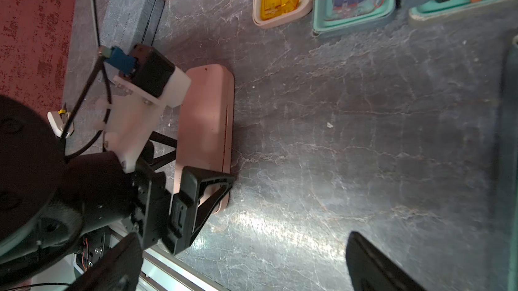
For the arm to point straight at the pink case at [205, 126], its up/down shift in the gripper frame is 2.2 cm down.
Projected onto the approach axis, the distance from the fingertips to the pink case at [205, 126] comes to 16.3 cm.
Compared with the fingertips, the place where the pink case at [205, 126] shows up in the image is higher.
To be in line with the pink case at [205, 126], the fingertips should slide 4.6 cm left.
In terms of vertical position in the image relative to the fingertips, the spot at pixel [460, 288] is further down.
